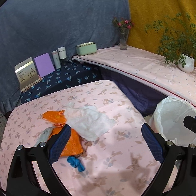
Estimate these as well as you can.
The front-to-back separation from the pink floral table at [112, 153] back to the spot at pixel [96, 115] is 7.7 cm.
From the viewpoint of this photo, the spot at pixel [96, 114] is 29.0 cm away.
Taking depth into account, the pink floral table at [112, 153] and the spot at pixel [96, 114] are 13.2 cm apart.
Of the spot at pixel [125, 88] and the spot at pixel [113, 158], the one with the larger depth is the spot at pixel [125, 88].
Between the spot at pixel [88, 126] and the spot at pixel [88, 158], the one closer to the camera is the spot at pixel [88, 158].
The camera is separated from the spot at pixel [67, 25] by 69.3 cm.
